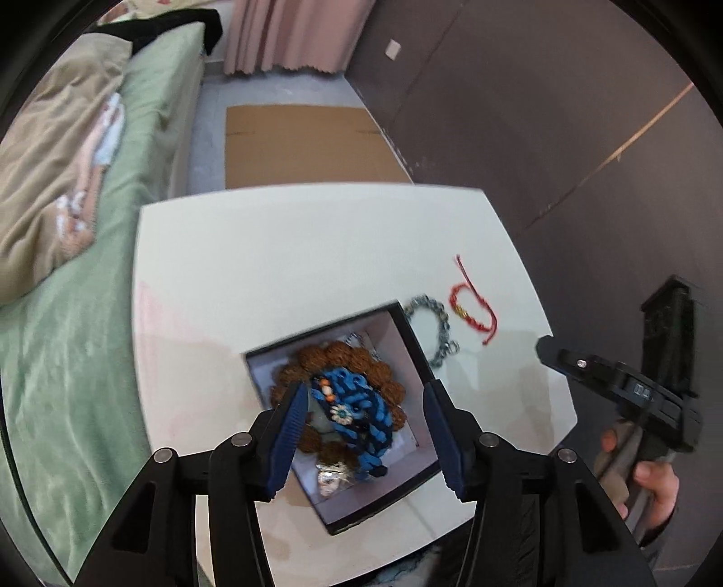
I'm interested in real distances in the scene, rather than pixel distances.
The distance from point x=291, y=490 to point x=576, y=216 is 74 centimetres.
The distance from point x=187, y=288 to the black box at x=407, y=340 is 17 centimetres.
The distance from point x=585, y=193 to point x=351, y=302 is 63 centimetres.
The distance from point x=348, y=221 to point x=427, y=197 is 12 centimetres.
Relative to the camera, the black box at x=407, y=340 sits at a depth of 18 centimetres.
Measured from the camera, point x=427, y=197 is 32 centimetres away.
